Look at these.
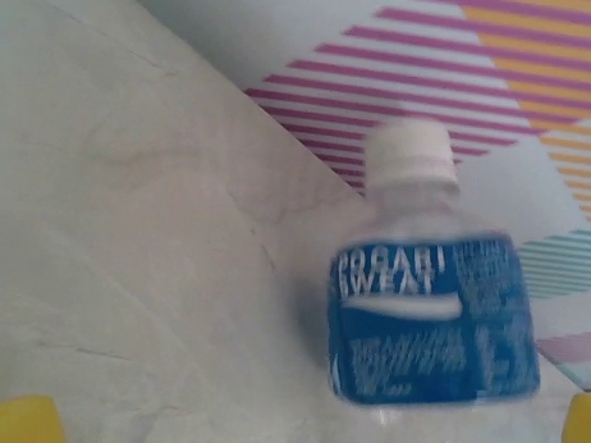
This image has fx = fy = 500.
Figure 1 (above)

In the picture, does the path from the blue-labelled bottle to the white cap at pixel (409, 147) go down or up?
up
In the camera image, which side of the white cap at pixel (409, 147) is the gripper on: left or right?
left
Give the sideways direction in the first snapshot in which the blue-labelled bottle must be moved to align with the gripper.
left
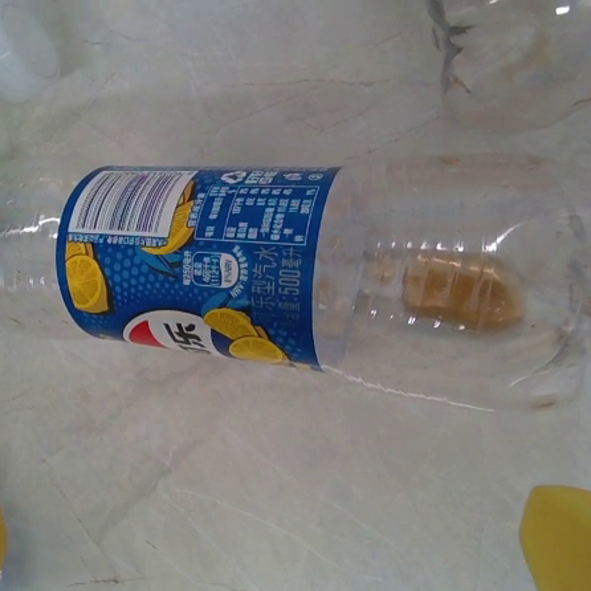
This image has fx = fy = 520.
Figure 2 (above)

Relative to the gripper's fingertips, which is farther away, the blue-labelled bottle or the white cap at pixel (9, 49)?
white cap
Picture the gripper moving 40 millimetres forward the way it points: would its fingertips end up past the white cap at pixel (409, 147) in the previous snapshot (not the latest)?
no
